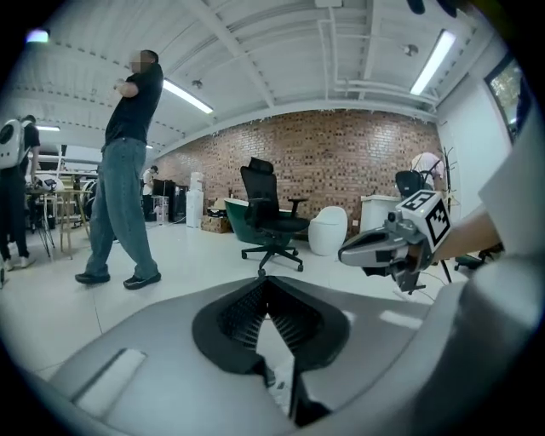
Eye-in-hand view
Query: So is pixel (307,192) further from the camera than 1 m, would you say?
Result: yep
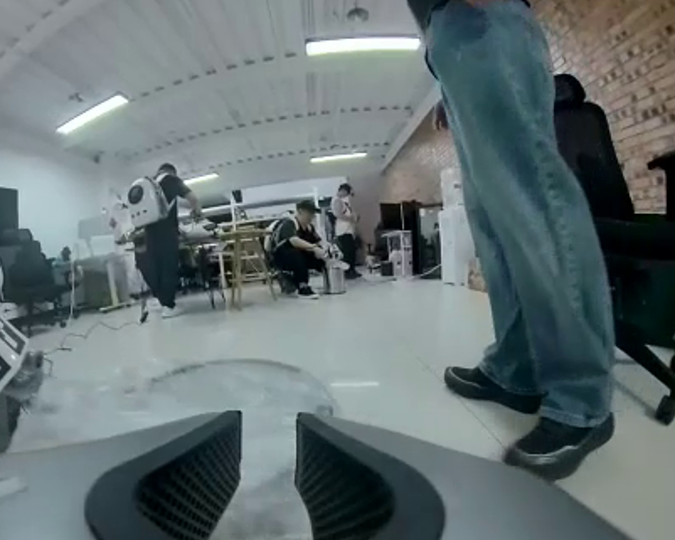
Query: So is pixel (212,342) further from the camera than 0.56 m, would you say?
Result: yep
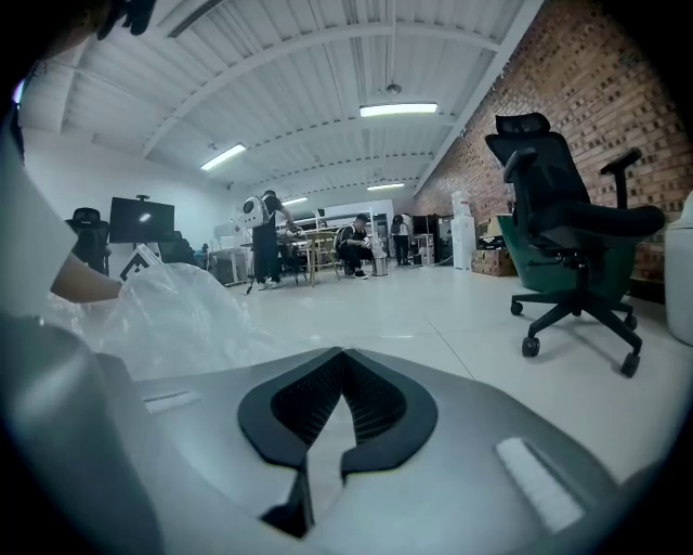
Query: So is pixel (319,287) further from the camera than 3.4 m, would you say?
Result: nope
